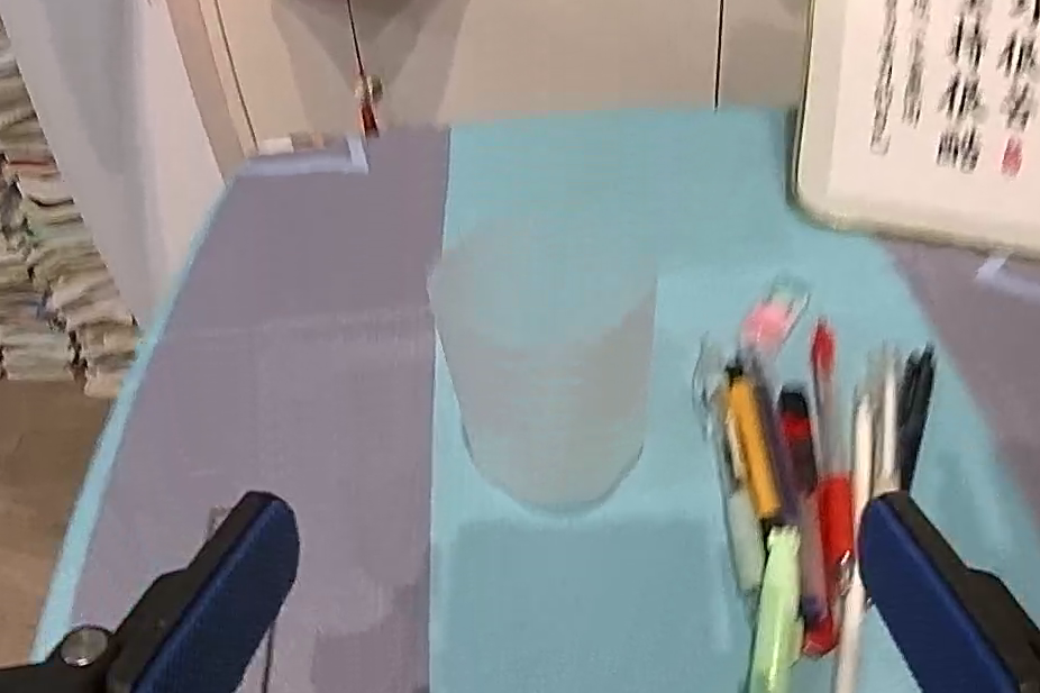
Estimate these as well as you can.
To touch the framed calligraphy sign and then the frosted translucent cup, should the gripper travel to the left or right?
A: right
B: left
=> B
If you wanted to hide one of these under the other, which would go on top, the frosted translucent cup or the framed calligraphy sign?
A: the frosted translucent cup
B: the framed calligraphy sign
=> B
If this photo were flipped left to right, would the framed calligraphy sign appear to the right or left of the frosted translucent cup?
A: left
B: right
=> A
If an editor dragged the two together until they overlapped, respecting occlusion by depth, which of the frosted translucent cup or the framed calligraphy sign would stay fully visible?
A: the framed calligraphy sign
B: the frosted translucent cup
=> B
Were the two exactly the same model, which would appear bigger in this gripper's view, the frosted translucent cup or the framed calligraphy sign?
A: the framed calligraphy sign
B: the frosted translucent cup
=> B
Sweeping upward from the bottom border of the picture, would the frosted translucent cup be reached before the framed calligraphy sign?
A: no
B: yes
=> B
